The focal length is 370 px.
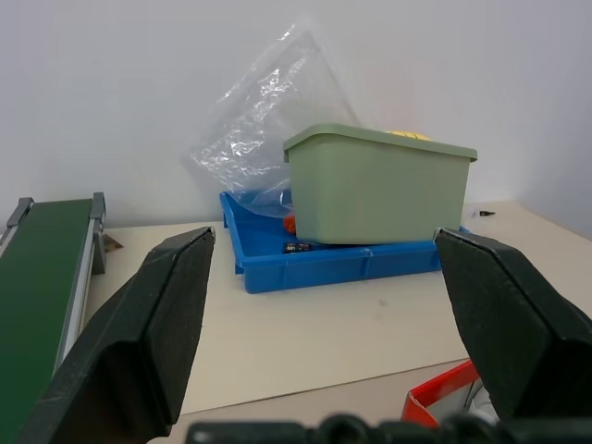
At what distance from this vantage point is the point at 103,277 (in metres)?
0.49

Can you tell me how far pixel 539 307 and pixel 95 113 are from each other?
63.5cm

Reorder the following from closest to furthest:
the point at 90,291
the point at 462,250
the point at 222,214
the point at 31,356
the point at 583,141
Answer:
the point at 462,250 → the point at 31,356 → the point at 90,291 → the point at 222,214 → the point at 583,141

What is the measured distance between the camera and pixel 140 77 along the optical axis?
1.831 feet

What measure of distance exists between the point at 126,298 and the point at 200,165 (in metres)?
0.56

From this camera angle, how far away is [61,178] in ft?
1.90

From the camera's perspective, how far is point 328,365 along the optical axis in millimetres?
377

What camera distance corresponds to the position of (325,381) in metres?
0.36

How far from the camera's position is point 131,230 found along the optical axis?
1.997 feet

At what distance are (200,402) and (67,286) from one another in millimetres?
179

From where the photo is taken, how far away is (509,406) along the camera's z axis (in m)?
0.07

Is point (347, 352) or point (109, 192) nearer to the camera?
point (347, 352)

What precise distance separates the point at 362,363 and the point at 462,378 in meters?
0.13

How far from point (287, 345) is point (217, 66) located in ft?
1.44

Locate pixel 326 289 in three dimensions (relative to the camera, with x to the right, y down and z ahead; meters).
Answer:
(0.045, 0.092, 0.500)

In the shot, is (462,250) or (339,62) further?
(339,62)

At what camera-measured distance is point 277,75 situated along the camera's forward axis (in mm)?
603

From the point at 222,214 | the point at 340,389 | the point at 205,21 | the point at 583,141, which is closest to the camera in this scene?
the point at 340,389

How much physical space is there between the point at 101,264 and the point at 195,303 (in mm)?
474

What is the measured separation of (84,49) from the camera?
52.9 cm

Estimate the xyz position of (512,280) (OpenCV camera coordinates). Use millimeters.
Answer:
(43, 12, 71)

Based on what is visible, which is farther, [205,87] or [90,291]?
[205,87]

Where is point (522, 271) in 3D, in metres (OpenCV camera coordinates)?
(0.046, 0.010, 0.072)
